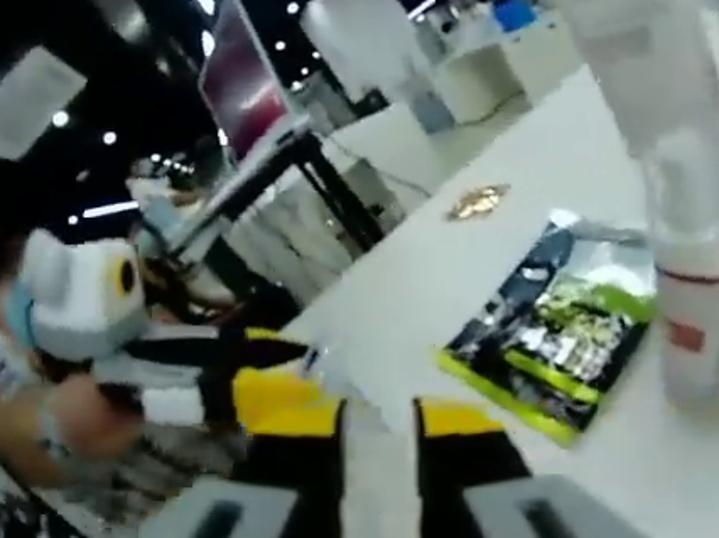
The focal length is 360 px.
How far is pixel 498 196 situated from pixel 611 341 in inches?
9.42

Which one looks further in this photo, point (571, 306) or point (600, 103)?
point (600, 103)

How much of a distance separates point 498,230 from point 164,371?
291mm

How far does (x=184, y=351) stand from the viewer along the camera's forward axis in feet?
0.681

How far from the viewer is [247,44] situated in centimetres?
42.6

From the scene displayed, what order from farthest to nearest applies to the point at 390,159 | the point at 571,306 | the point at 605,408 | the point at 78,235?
1. the point at 78,235
2. the point at 390,159
3. the point at 571,306
4. the point at 605,408

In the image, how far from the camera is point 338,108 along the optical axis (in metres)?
4.236

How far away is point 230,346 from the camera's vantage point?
225mm

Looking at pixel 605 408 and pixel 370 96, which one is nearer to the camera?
pixel 605 408

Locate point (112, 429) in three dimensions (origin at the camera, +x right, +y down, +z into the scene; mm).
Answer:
(-170, 113, 180)

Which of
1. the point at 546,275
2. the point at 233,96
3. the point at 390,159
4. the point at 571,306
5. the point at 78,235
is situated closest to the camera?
the point at 571,306

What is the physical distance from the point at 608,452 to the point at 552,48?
8.974 feet

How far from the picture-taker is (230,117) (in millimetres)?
625

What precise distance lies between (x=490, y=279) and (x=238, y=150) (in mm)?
605

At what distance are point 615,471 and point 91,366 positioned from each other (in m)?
0.271

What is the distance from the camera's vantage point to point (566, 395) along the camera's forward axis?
5.88 inches

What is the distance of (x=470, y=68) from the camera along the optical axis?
2.914 metres

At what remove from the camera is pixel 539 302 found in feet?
0.675

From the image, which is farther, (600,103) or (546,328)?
(600,103)

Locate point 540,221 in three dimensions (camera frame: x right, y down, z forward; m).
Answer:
(0.156, -0.039, 0.274)

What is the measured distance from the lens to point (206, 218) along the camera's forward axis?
1.315 ft

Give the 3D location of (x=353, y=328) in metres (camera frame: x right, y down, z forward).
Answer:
(-0.006, 0.057, 0.339)

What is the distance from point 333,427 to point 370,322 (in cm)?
24.0
